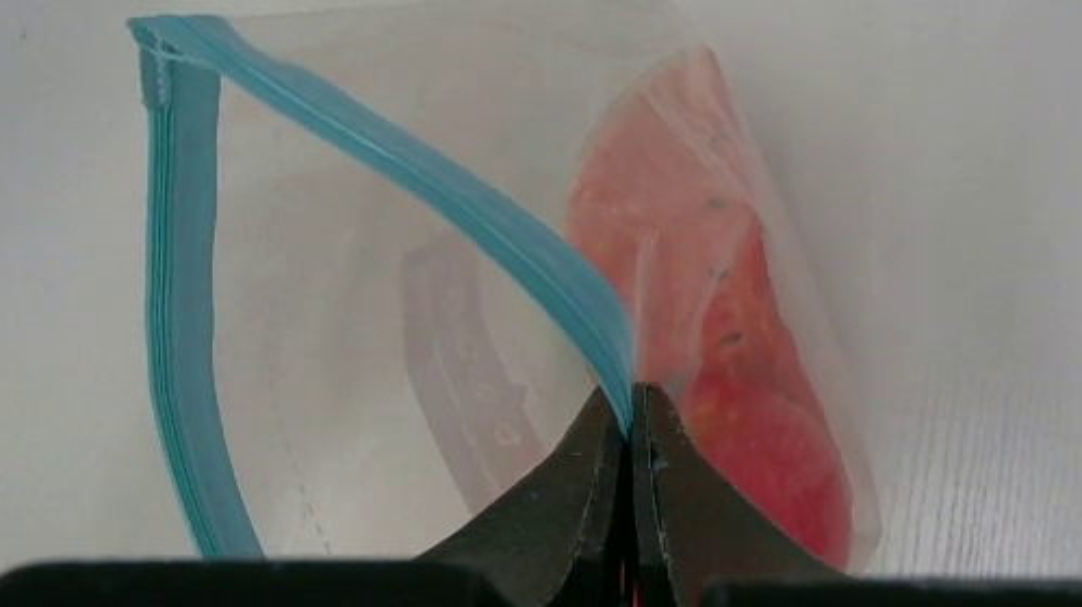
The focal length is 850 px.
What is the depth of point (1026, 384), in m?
0.29
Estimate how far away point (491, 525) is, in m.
0.09
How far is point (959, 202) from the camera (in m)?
0.31
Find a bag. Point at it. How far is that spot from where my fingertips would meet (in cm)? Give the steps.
Where the fingertips would meet: pixel (629, 400), depth ≈ 14.9 cm
Bag: pixel (382, 332), depth ≈ 32.9 cm
Forward = object depth − fingertip depth = 32.9 − 14.9 = 18.0 cm
Right of the fingertips ≈ -10.0 cm
Down from the fingertips ≈ -0.2 cm
Straight-line distance = √(forward² + right² + down²) = √(18.0² + (-10.0)² + (-0.2)²) = 20.6 cm
